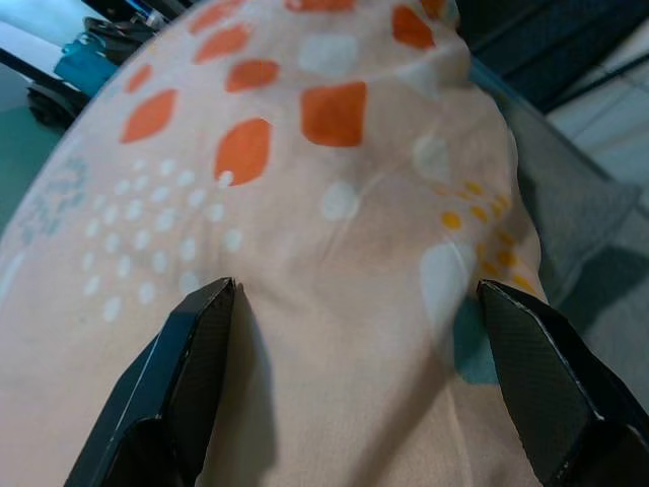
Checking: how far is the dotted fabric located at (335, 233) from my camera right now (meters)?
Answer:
Roughly 0.119 meters from the viewpoint.
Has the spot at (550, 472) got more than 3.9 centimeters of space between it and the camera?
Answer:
yes
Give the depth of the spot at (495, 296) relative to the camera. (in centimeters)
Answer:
Maybe 10.2 centimeters.
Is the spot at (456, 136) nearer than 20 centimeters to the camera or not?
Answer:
yes
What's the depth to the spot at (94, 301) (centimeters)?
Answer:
It's about 13.5 centimeters away.
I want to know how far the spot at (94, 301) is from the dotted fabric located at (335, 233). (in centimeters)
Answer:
8.3 centimeters
